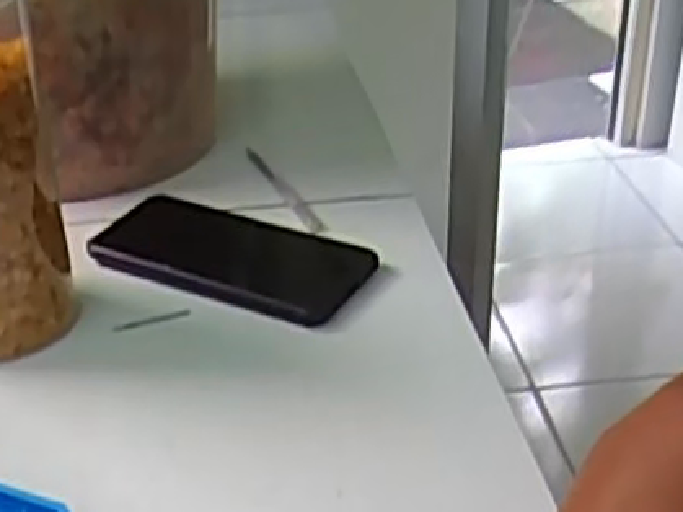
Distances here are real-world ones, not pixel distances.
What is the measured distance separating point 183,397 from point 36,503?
124 millimetres

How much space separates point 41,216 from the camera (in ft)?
1.85

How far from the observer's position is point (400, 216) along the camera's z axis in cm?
71.4

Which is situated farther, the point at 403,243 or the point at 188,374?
the point at 403,243

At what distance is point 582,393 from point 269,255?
4.574ft

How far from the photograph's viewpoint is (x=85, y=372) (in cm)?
56.9

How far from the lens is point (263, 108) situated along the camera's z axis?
1.06 metres

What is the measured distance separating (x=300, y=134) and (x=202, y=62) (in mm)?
401

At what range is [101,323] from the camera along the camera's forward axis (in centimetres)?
59.7

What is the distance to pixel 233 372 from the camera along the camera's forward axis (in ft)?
1.90

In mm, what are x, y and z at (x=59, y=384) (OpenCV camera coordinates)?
(-147, 67, 560)

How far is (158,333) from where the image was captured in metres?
0.60

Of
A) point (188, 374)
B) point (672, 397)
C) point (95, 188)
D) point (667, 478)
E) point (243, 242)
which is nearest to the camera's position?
point (667, 478)

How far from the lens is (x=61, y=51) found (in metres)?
0.69

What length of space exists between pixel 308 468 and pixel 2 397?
0.16 metres

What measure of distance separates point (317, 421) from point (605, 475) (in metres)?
0.19

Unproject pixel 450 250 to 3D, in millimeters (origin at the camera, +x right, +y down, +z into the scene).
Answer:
(157, -7, 1635)

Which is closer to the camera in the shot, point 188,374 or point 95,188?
point 188,374

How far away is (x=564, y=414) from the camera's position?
1.92 metres

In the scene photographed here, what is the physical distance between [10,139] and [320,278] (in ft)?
0.64

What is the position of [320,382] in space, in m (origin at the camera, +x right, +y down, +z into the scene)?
(-0.012, 0.066, 0.576)

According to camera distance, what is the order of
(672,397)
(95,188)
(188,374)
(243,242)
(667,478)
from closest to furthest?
(667,478) → (672,397) → (188,374) → (243,242) → (95,188)

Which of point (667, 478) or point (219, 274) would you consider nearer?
point (667, 478)
